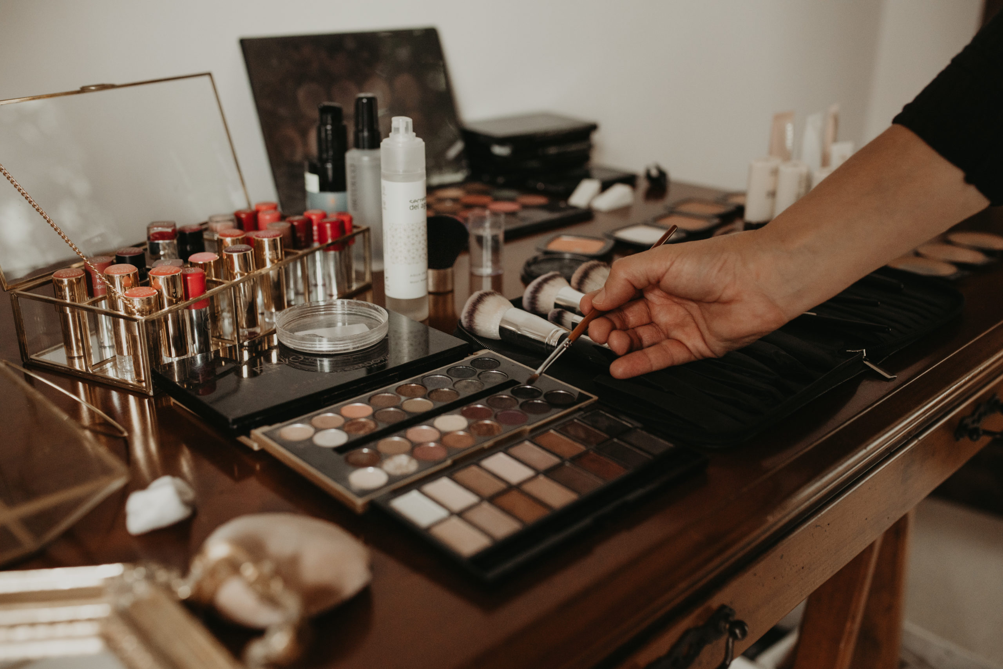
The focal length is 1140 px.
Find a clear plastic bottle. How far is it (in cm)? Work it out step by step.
Location: (404, 221)
Edges: (400, 116), (408, 317)
Size in the image = sqrt((408 - 400)**2 + (317 - 116)**2) = 201 px
Real size ~ 13.7 cm
Depth = focal length * real size / size in the image = 1140 * 13.7 / 201 = 77.7 cm
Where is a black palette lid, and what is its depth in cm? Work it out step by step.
Location: (302, 377)
Edges: (158, 386), (468, 344)
Size in the image = sqrt((468 - 158)**2 + (386 - 344)**2) = 313 px
Real size ~ 18.2 cm
Depth = focal length * real size / size in the image = 1140 * 18.2 / 313 = 66.3 cm
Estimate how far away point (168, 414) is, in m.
0.656
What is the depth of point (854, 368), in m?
0.709
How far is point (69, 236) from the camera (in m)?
0.771
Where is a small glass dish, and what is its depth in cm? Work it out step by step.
Location: (332, 326)
Edges: (275, 329), (387, 323)
Size in the image = sqrt((387 - 275)**2 + (329 - 323)**2) = 112 px
Real size ~ 7.2 cm
Depth = focal length * real size / size in the image = 1140 * 7.2 / 112 = 73.3 cm
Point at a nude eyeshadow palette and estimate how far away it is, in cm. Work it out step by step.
Location: (416, 425)
Edges: (284, 461), (591, 395)
Size in the image = sqrt((591 - 284)**2 + (461 - 395)**2) = 314 px
Real size ~ 17.2 cm
Depth = focal length * real size / size in the image = 1140 * 17.2 / 314 = 62.4 cm
